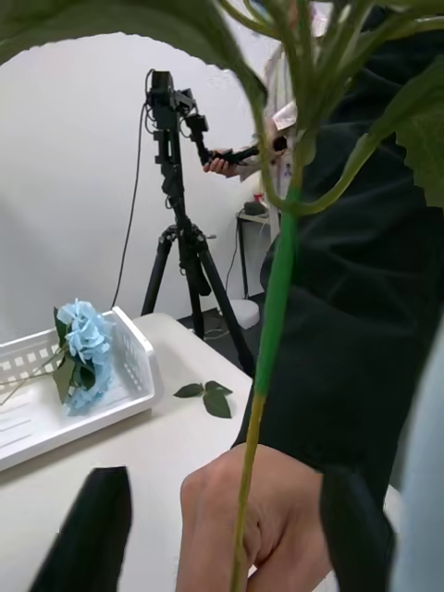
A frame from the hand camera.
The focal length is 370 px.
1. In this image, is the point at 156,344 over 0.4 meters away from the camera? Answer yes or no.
yes
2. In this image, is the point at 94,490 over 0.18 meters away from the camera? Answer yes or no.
no
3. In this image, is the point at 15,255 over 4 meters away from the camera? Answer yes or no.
no
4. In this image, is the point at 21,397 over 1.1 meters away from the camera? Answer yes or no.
no
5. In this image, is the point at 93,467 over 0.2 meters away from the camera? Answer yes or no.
yes
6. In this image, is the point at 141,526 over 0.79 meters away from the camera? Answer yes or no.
no
